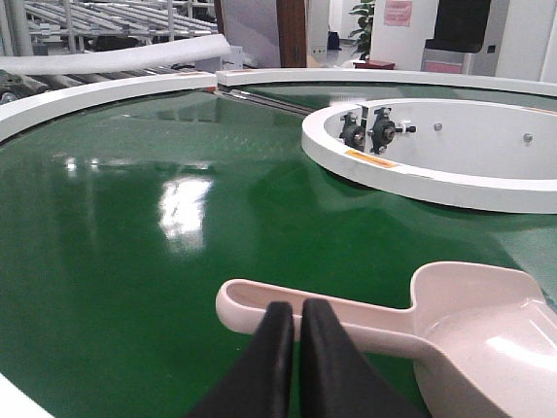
(1) Needed: the hand-frame displacement taking the fingertips to the beige-pink plastic scoop dustpan at (510, 381).
Solution: 15.0cm to the right, 16.0cm down, 16.3cm forward
